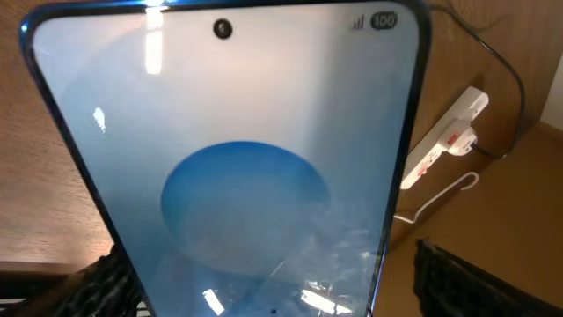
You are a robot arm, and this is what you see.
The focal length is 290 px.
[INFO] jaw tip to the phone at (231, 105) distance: 5.8 centimetres
